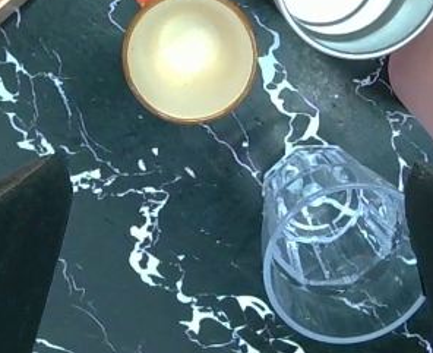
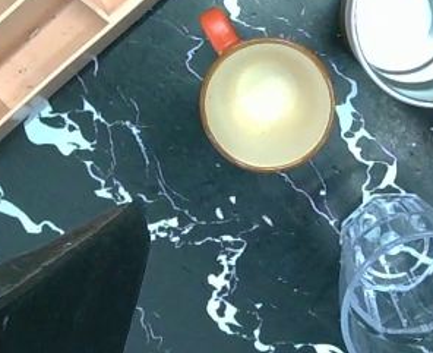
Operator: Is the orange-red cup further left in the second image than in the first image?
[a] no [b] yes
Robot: a
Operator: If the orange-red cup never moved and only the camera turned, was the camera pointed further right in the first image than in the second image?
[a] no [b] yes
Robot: b
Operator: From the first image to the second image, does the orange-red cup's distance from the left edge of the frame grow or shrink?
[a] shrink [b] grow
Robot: b
